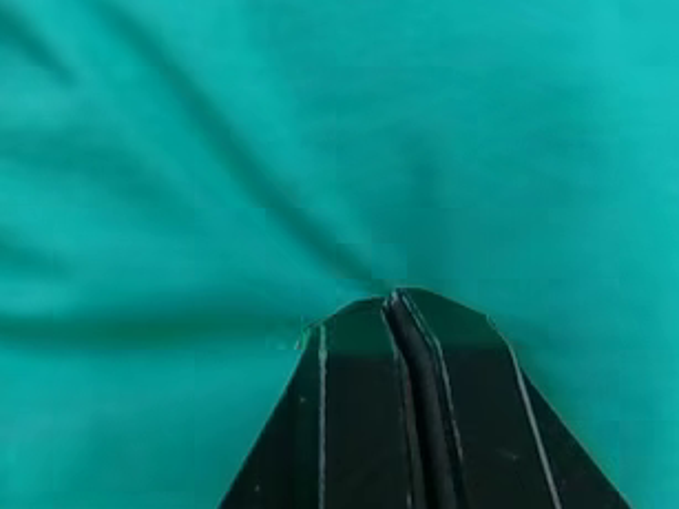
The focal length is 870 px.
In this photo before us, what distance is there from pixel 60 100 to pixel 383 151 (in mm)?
46

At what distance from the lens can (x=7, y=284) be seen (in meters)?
0.11

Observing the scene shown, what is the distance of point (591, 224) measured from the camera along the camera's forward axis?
0.09 meters

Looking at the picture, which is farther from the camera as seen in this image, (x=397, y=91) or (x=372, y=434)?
(x=397, y=91)

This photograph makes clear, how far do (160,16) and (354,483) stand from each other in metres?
0.07

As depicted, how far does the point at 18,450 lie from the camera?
9.6 centimetres

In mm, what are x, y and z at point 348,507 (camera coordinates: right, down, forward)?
(1, 17, 59)

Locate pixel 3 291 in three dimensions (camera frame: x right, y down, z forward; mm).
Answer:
(-42, 5, 108)

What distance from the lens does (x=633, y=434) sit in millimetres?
86

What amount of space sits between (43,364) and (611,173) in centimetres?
6.9

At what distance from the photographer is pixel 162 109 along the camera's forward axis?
0.11 meters

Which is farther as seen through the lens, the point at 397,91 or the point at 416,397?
the point at 397,91

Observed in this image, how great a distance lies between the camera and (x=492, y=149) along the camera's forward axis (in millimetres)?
97

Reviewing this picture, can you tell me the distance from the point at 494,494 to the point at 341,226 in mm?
46

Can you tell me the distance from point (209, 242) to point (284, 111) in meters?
0.02

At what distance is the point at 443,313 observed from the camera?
8.0cm

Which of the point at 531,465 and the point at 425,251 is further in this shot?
the point at 425,251

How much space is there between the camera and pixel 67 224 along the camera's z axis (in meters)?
0.11

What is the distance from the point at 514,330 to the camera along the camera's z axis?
0.09 metres

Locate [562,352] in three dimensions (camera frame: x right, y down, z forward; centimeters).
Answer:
(2.3, 1.0, 8.8)
